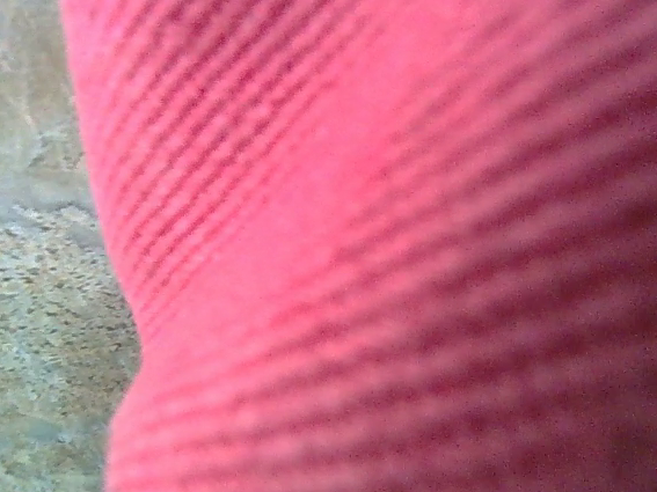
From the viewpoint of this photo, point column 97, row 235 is 65 mm away.
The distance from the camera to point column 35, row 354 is 64 mm.
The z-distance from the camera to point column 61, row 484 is 71 mm.
